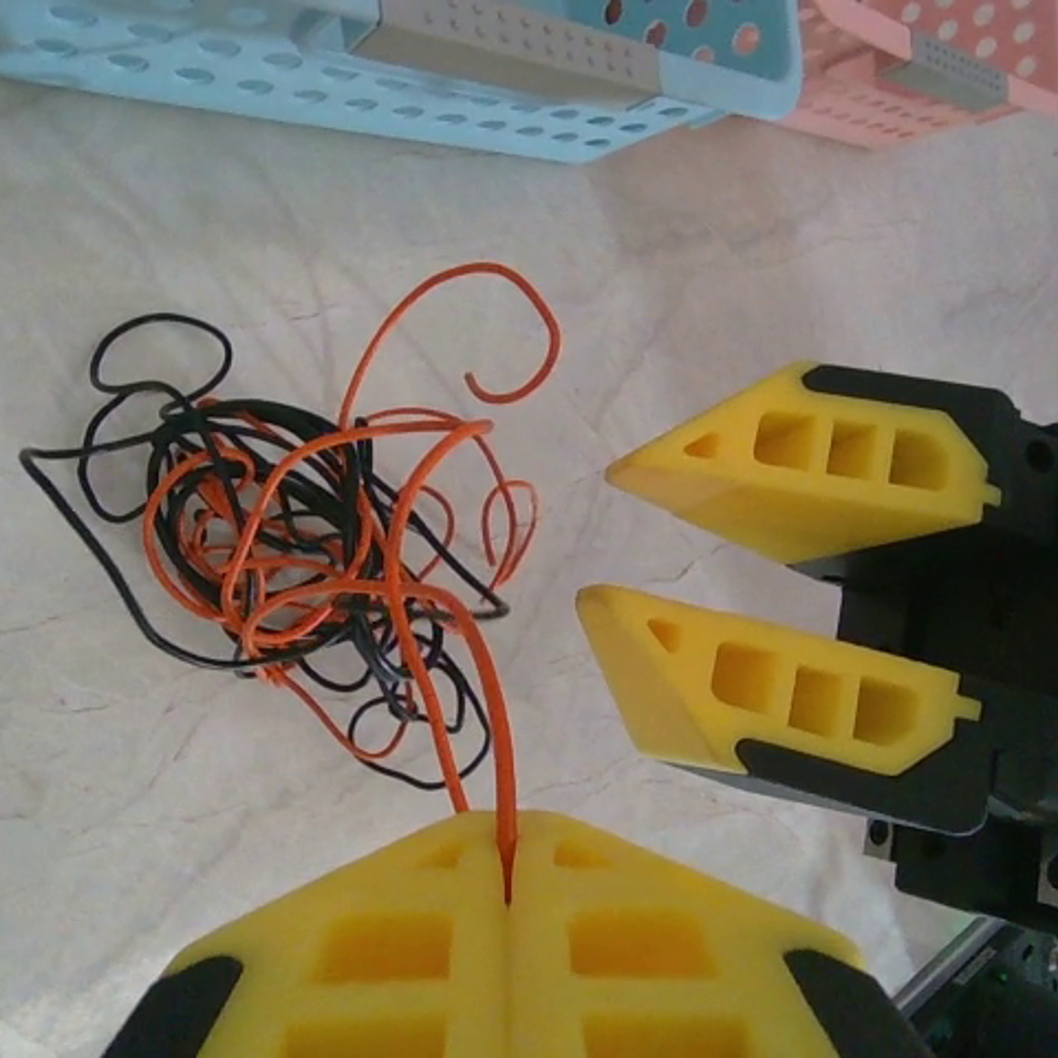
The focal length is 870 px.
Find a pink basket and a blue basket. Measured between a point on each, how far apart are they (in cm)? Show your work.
Pink basket: pixel (902, 71), depth ≈ 29.2 cm
Blue basket: pixel (541, 78), depth ≈ 19.0 cm
Difference across the image ≈ 14.0 cm
Depth difference = 29.2 - 19.0 = 10.2 cm
Distance = √(difference across the image² + depth difference²) = √(14.0² + 10.2²) = 17.3 cm
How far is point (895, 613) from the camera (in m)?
0.188
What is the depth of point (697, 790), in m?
0.337
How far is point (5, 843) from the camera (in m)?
0.192
